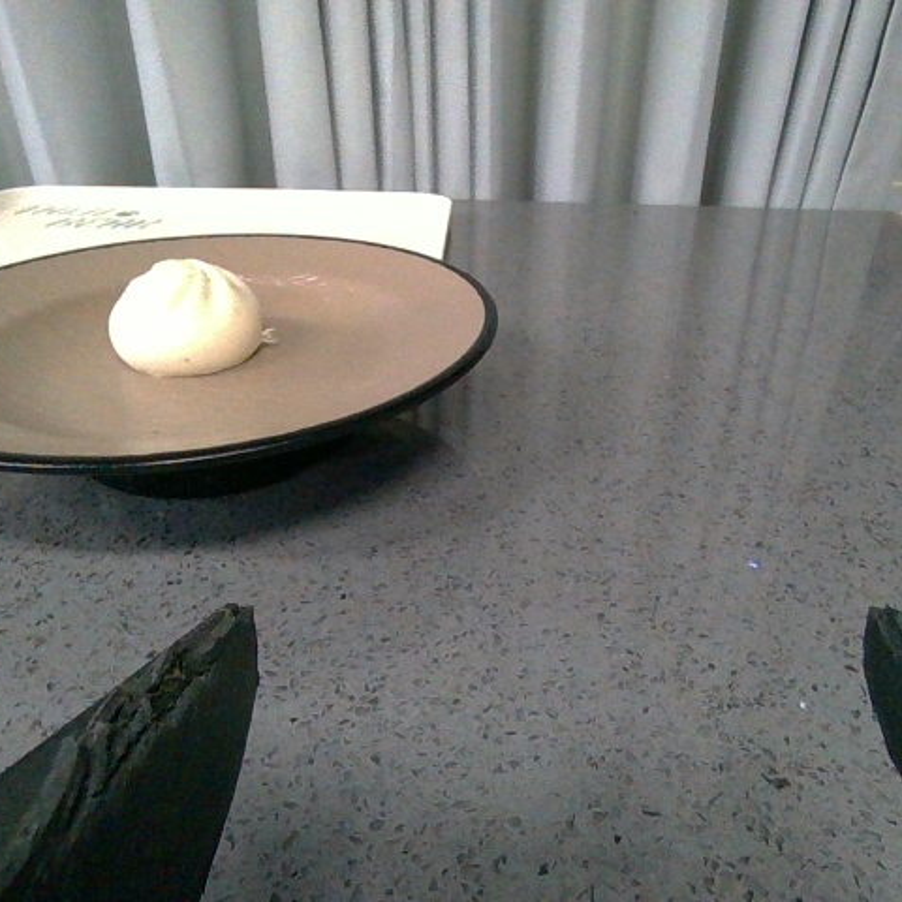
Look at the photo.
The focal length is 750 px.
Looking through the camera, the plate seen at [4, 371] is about 26.8 cm away.
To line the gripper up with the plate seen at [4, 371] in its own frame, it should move 18.2 cm to the left and 3.7 cm down.
